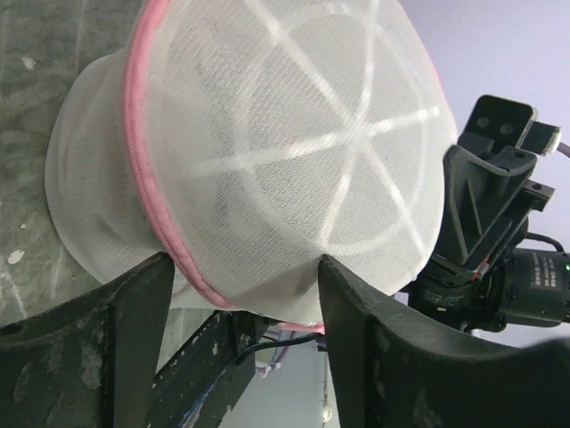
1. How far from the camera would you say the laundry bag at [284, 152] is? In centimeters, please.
13.2 cm
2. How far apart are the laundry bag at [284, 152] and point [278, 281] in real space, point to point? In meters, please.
0.047 m
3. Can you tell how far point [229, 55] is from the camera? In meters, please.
0.122 m
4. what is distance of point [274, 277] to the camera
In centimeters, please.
14.1 cm
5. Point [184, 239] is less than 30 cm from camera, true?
Yes
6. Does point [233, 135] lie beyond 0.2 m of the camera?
No
